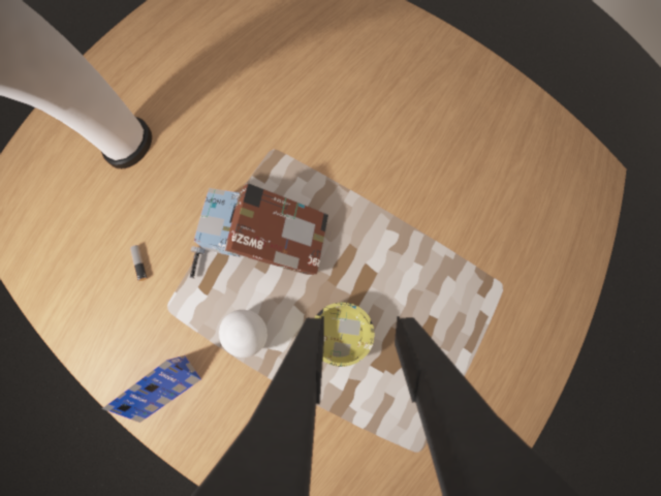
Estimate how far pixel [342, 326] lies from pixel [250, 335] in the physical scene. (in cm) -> 12.3 centimeters
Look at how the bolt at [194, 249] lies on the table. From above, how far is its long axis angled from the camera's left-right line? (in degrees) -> 81°
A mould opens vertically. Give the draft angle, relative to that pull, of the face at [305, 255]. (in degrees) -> 60°
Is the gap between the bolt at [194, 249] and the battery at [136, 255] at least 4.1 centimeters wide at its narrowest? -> Yes
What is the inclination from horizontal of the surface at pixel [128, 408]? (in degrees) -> 57°
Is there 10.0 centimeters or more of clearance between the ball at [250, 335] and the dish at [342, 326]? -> No
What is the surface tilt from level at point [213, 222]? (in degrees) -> 0°
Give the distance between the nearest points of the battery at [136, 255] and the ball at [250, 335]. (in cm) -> 13.3 centimeters
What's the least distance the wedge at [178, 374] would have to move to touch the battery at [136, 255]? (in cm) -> 11.8 centimeters
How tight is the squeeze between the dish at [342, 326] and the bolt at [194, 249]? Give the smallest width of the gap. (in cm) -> 16.7 centimeters
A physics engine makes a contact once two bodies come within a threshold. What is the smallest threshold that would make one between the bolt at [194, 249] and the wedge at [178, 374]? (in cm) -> 10.4 centimeters
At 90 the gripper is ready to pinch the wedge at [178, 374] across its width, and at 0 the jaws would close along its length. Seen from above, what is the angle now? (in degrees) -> 38°
